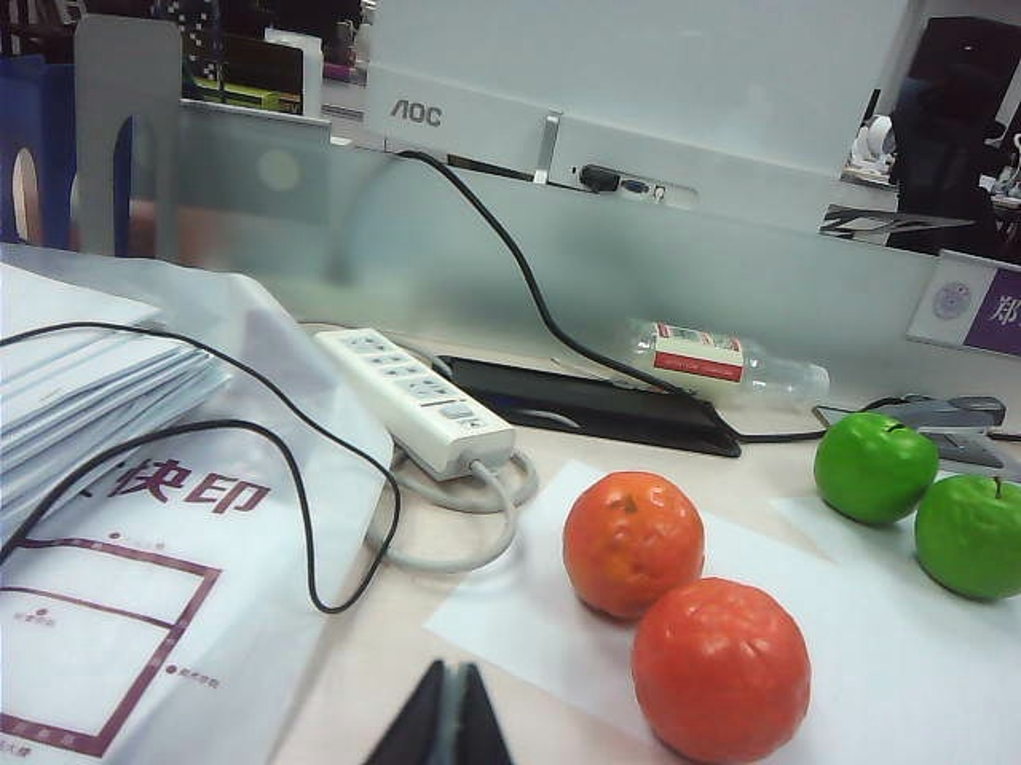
Q1. If the plastic bottle at pixel (725, 367) were pushed sideways until it fit snugly against the power strip, which way would it travel in the photo, right or left?
A1. Left.

Q2. To move the power strip onto the spot of the plastic bottle at pixel (725, 367) by the shortest path, which way does it go in the image, right or left?
A2. Right.

